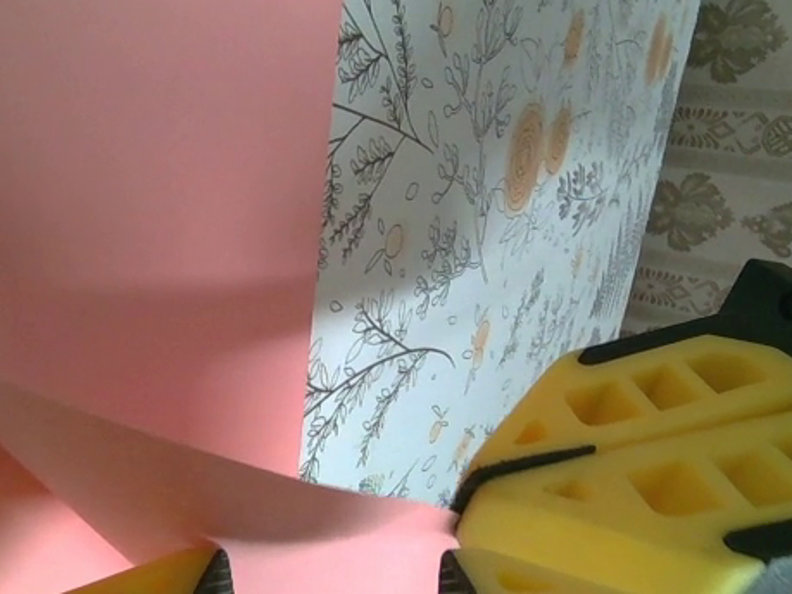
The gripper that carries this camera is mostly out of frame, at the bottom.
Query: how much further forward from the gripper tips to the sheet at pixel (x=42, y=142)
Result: 1.6cm.
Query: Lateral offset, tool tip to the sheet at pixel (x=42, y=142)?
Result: Left by 3.7cm.
